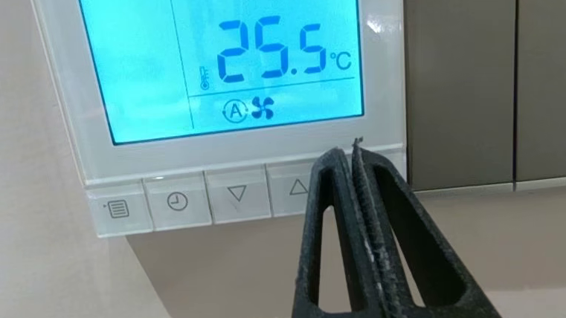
Prompt: Depth reading at the spot at pixel (463, 102) (inches)?
Response: About 4.7 in from the camera.

Prompt: Less than 3 in from the camera: is that where the spot at pixel (224, 287) is?
Response: No.

Prompt: Work out how far the spot at pixel (277, 275) is from the spot at pixel (224, 287). Measure in inches.
Response: roughly 0.7 in

Prompt: Which lies at the greater depth: the spot at pixel (277, 275) or the spot at pixel (448, 7)?
Response: The spot at pixel (277, 275) is deeper.

Prompt: Along the viewing direction, how far away is the spot at pixel (31, 23) (inches)?
Response: Around 4.8 in.

Prompt: For this image, determine the depth of the spot at pixel (291, 21). Measure in inches.
Response: Looks like 4.3 in.

